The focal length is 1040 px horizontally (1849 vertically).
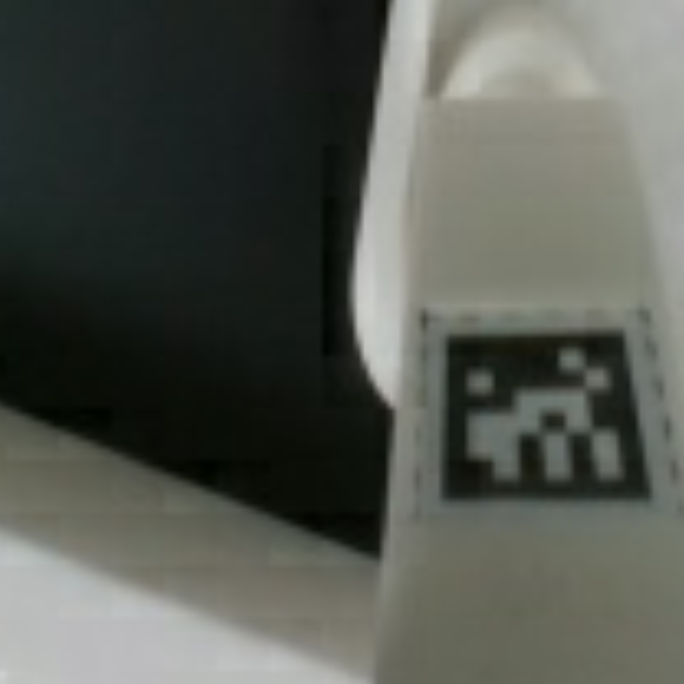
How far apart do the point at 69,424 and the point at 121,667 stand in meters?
0.040

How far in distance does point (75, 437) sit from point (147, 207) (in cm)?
3.1

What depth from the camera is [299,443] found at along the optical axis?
0.213 meters

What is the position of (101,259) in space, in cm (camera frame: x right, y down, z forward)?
(-4.7, -0.9, 21.4)

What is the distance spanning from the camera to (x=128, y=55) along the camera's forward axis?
20.6cm

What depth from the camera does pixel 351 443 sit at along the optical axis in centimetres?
21.2

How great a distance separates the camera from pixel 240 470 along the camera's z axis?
21.6 centimetres

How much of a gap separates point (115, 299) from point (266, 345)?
30mm

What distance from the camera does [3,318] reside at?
219 mm

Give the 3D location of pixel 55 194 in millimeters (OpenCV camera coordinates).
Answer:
(-55, -16, 213)

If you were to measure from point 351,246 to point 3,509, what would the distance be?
68 millimetres

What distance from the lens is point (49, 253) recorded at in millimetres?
215

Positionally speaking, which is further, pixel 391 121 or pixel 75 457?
pixel 75 457

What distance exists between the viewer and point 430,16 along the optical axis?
184mm

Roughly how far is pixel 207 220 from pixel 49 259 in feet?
0.104

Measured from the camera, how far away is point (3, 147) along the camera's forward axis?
0.699 feet

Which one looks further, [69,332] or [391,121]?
[69,332]

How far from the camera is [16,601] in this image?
0.631ft

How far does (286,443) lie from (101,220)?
0.142ft

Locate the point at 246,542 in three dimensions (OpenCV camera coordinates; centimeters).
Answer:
(-1.8, 2.2, 20.6)
